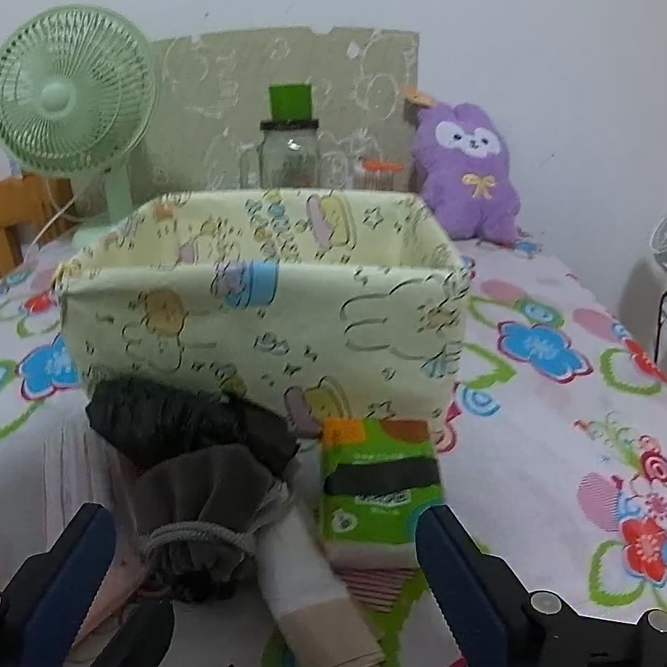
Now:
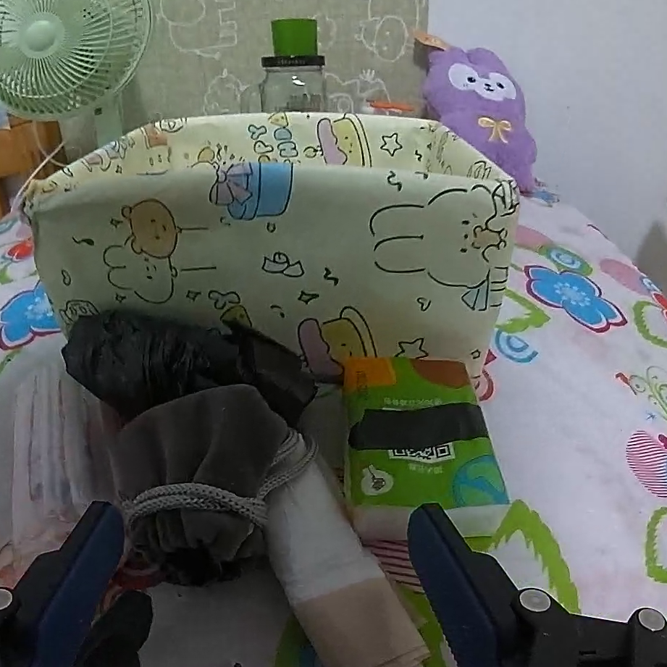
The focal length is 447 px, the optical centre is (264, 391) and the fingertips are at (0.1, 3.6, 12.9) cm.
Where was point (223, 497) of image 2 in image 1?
[221, 532]
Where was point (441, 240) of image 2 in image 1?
[401, 323]
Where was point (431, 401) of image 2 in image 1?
[395, 455]
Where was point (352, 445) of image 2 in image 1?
[326, 491]
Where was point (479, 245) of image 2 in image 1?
[433, 325]
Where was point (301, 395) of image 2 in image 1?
[286, 450]
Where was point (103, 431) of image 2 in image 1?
[121, 478]
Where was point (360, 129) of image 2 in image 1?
[345, 205]
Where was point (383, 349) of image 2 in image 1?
[356, 411]
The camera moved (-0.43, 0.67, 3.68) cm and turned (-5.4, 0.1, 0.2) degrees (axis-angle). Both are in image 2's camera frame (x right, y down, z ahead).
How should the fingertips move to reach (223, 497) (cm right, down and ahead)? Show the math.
Same point in image 1: (221, 532)
Lens distortion: too large to triangulate
Depth by eye ~ 11.5 cm
Right of the camera = (x - centre x) * depth / focal length = (223 - 264) * 11.5 / 447 = -1.1 cm
Down from the camera = (y - centre y) * depth / focal length = (497 - 391) * 11.5 / 447 = 2.7 cm
Offset = (right, down, depth) - fingertips = (-1.1, 2.7, 11.5) - (0.1, 3.6, 12.9) = (-1.2, -0.9, -1.4) cm
Would the fingertips close on that exact spot? maybe
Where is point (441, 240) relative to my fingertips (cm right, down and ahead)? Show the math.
Same point in image 1: (401, 323)
Lens distortion: too large to triangulate
Depth by eye ~ 14.2 cm
Right of the camera ~ 6.2 cm
Down from the camera ~ -5.3 cm
Offset = (right, down, depth) - fingertips = (6.2, -5.3, 14.2) - (0.1, 3.6, 12.9) = (6.1, -8.9, 1.3) cm
Would the fingertips close on that exact spot? no
